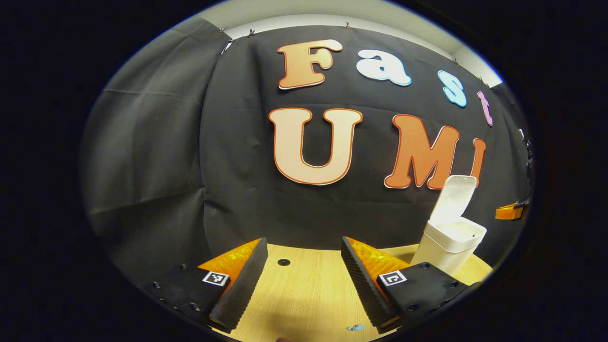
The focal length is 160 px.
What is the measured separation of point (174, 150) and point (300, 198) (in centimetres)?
51.2

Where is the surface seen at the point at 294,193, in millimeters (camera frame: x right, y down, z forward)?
(-40, 82, 582)

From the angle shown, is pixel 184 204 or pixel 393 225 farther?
pixel 393 225

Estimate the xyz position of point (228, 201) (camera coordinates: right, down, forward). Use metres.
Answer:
(-0.308, 0.126, 0.555)

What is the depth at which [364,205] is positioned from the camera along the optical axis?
54.9 centimetres

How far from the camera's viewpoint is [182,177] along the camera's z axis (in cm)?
40.8

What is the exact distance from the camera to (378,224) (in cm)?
55.1

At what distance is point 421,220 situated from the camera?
48.3 centimetres

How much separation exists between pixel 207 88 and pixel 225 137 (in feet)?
0.970

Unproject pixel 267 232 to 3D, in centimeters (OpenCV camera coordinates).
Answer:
(-16.6, 30.0, 62.5)

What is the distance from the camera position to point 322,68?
1.566 feet

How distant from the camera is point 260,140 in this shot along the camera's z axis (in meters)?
0.575

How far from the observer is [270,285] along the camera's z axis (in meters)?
0.385

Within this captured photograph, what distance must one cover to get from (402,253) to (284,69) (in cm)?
109.0

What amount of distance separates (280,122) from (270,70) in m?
0.299

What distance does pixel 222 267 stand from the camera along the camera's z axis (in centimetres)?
7.9

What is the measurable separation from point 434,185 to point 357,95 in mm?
510

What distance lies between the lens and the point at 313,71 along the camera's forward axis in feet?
1.589

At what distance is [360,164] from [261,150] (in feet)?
1.264
